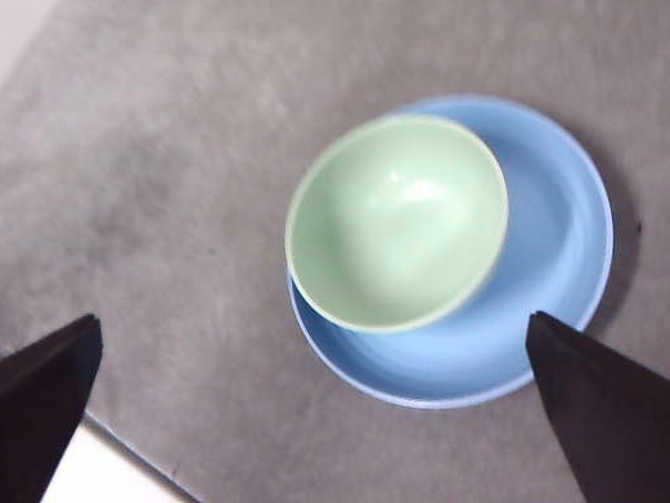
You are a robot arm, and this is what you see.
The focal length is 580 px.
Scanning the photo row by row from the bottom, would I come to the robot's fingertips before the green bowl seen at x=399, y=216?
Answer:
Yes.
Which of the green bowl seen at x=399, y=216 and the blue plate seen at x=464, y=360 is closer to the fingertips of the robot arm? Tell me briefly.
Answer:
the blue plate
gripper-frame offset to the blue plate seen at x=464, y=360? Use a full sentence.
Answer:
You'd move 0.086 m to the right, 0.138 m down and 0.170 m forward.
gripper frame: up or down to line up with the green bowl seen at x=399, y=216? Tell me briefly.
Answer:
It's down in the gripper's frame.
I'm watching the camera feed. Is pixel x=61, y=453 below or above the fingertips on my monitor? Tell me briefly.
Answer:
Pixel x=61, y=453 appears below the fingertips in the image.
